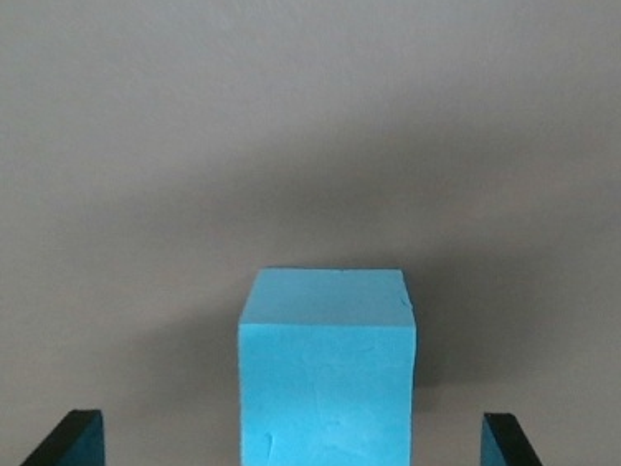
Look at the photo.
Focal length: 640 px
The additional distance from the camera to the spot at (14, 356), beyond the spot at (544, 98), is 4.1 cm.
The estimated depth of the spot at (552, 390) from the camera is 28.9 cm.
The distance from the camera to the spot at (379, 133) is 26.3 cm.
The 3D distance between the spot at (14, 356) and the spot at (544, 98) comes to 25.8 cm.
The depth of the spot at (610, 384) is 28.6 cm.
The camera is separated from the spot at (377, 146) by 26.4 cm.
